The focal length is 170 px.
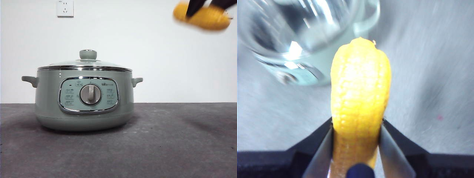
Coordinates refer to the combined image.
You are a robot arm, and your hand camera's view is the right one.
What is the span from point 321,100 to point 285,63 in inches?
5.07

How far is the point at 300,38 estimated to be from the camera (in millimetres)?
397

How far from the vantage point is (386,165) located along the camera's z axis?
10.4cm

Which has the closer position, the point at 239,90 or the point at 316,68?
the point at 316,68

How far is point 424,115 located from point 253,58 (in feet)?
1.43

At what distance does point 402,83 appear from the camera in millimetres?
360

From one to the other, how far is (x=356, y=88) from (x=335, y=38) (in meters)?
0.18

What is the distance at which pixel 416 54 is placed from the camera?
375mm

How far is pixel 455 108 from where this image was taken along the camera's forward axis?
328mm

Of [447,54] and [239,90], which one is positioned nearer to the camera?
[447,54]

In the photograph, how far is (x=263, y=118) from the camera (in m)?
0.38

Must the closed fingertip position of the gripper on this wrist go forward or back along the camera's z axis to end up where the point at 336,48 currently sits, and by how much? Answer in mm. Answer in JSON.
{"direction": "forward", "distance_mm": 152}

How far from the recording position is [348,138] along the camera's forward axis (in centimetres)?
10.4

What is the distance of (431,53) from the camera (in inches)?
14.59

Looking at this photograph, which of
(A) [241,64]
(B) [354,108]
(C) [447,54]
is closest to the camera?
(B) [354,108]

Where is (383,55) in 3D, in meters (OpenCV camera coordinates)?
(0.016, -0.021, 0.106)

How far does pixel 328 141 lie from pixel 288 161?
0.135ft

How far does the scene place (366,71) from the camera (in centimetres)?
9.9

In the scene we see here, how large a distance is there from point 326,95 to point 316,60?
120 mm

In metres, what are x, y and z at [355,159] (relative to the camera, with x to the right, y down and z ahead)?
(-0.002, 0.046, 0.109)

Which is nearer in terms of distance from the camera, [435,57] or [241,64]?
[435,57]

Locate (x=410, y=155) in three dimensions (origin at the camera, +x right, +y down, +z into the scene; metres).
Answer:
(0.024, 0.031, 0.077)

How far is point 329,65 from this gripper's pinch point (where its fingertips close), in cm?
19.8

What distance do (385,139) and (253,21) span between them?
1.166 ft

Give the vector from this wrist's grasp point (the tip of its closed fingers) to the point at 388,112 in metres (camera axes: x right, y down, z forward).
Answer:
(0.061, 0.020, 0.222)

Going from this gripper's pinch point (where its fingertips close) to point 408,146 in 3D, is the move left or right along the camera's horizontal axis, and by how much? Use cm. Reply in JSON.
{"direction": "right", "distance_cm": 2.5}

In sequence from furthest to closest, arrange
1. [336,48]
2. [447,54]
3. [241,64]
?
[241,64] > [447,54] > [336,48]
